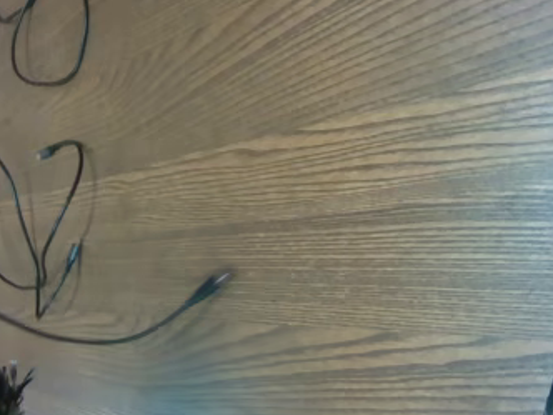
- pixel (x=292, y=270) distance from viewpoint: 460 mm.
- pixel (x=190, y=44) to pixel (x=505, y=15) depth separation: 198 mm.
- pixel (x=80, y=190) depth (from camera): 682 mm.
- depth to pixel (x=232, y=294): 510 mm.
